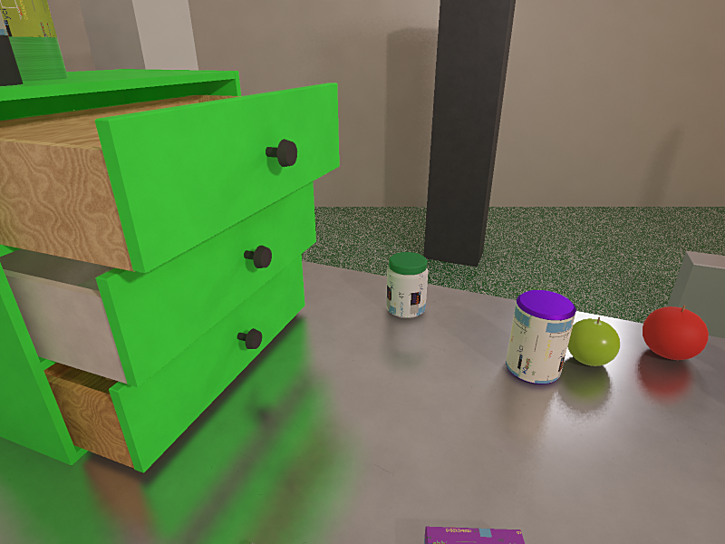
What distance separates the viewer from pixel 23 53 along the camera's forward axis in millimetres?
446

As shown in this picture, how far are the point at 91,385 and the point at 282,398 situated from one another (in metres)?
0.252

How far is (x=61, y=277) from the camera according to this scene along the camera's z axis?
1.820ft

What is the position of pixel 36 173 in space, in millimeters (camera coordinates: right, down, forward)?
(-244, -74, 335)

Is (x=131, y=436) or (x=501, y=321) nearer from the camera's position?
(x=131, y=436)

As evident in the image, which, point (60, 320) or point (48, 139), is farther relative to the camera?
point (48, 139)

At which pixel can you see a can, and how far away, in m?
[539,336], 0.572 m

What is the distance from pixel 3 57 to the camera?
38.9cm

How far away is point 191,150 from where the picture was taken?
1.181 ft

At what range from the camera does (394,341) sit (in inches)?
27.46

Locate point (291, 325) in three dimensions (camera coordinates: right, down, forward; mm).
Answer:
(-118, 88, 739)

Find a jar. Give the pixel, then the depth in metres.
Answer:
(407, 285), 0.722 metres

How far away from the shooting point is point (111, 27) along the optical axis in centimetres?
148.2

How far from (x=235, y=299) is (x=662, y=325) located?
0.585m

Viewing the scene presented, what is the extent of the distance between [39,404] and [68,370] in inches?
6.90

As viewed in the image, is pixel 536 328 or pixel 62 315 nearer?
pixel 62 315

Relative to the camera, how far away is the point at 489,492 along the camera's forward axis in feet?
1.507

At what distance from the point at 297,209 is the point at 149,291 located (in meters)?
0.277

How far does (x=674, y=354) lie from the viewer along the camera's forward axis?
628mm
